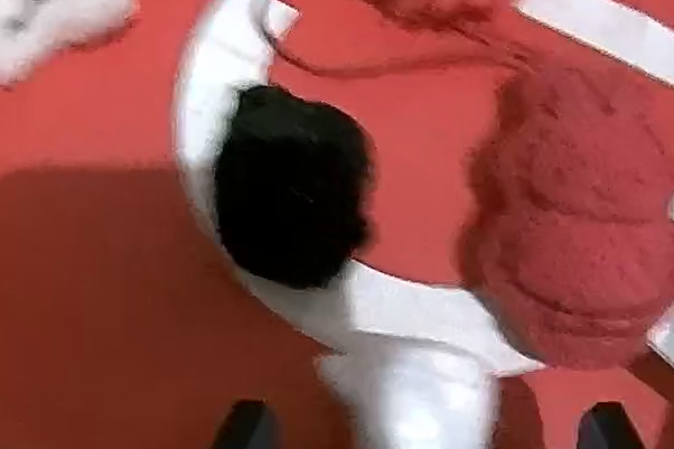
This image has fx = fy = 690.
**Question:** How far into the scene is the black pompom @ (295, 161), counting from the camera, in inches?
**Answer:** 5.0

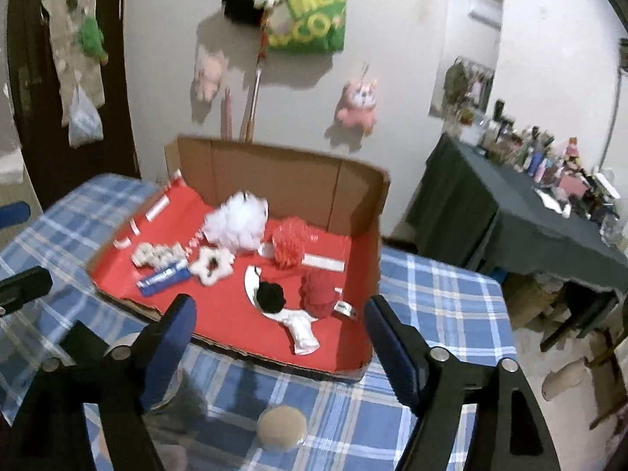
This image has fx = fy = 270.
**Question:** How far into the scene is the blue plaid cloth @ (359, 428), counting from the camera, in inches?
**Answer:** 8.4

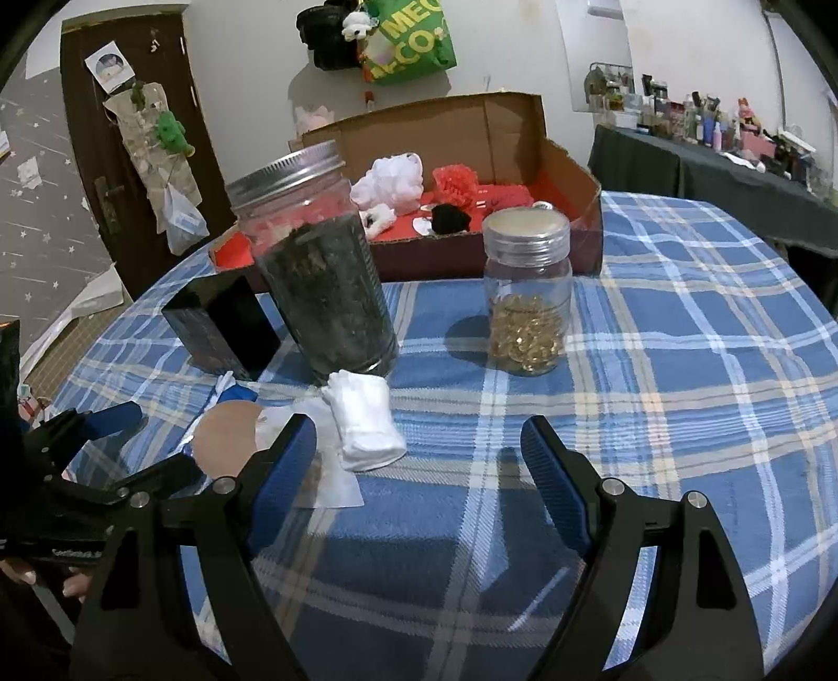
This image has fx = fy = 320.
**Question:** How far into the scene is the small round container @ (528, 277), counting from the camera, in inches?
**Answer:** 5.2

